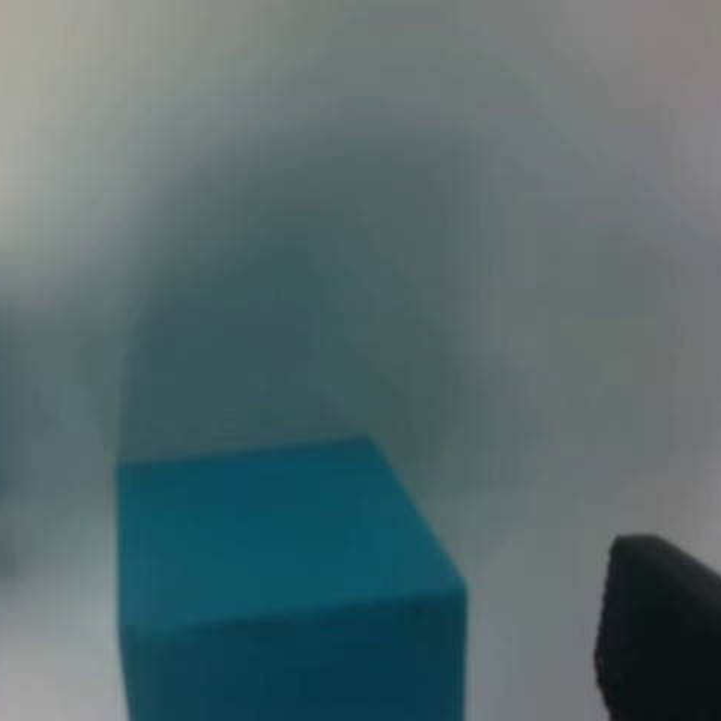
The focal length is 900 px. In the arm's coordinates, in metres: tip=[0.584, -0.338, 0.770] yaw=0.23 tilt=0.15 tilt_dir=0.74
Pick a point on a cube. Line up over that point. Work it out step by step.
Cube: pixel (286, 577)
Where the gripper would land: (279, 598)
Gap right in the image ≈ -0.002 m
Gap up in the image ≈ 0.014 m
Image right, in the arm's axes = (cos(yaw), sin(yaw)) = (cos(0.23), sin(0.23)) = (0.974, 0.228)
Image up, in the arm's axes = (-sin(yaw), cos(yaw)) = (-0.228, 0.974)
Move = gap right × image right + gap up × image up = -0.002 × (0.974, 0.228) + 0.014 × (-0.228, 0.974) = (-0.005, 0.013) m
Target = tip + move = (0.584, -0.338) + (-0.005, 0.013) = (0.579, -0.325) m
Length of the move = √((-0.005)² + 0.013²) = 0.014 m
Lined up before the move (within 0.02 m)? 0.014 < 0.02, so yes
